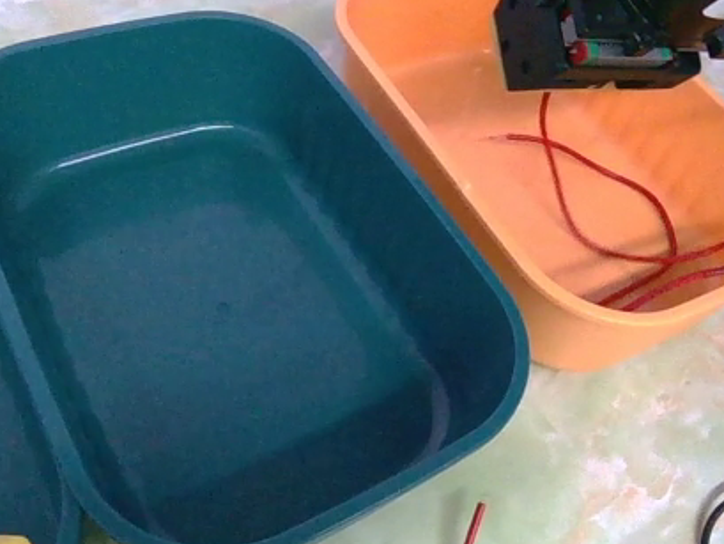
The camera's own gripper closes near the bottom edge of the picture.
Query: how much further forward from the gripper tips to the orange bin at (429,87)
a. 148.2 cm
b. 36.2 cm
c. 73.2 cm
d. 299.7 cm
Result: b
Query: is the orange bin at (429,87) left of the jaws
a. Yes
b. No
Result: b
